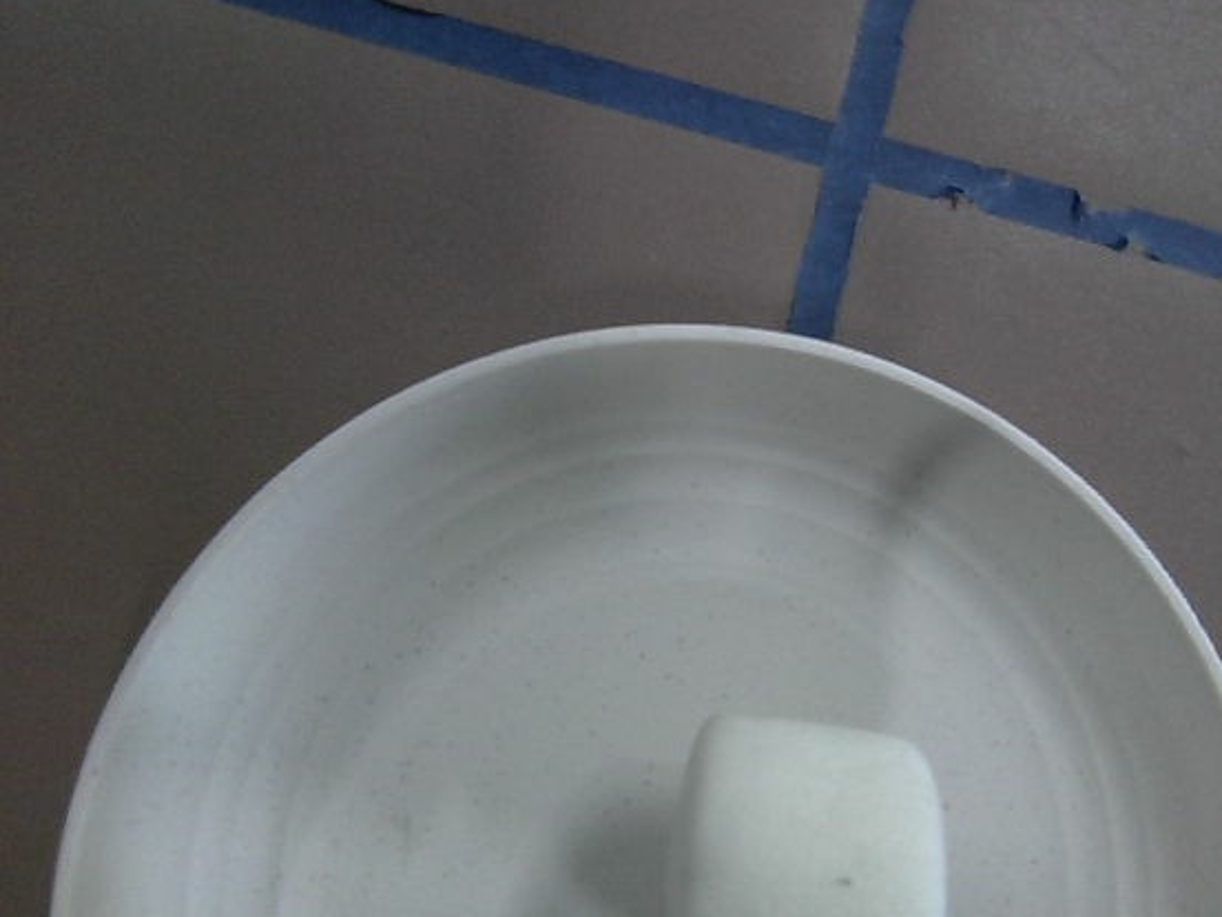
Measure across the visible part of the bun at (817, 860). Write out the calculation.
True size ≈ 3.7 cm
Opposite edges: (671, 860), (946, 860)
Apparent size = 946 - 671 = 275 px
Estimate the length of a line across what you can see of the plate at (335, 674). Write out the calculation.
True size ≈ 18.3 cm
Opposite edges: (127, 665), (1220, 665)
Apparent size = 1220 - 127 = 1093 px
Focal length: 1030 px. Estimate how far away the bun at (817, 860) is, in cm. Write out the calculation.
Depth = focal length · true size / apparent size = 1030 · 3.7 / 275 = 13.9 cm
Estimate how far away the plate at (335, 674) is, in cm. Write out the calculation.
Depth = focal length · true size / apparent size = 1030 · 18.3 / 1093 = 17.2 cm
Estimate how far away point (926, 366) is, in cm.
20.6
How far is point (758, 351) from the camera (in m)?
0.179
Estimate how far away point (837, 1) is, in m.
0.214
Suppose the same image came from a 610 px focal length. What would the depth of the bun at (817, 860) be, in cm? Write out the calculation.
Depth = focal length · true size / apparent size = 610 · 3.7 / 275 = 8.2 cm
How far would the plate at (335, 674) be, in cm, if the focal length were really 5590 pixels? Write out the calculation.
Depth = focal length · true size / apparent size = 5590 · 18.3 / 1093 = 93.6 cm
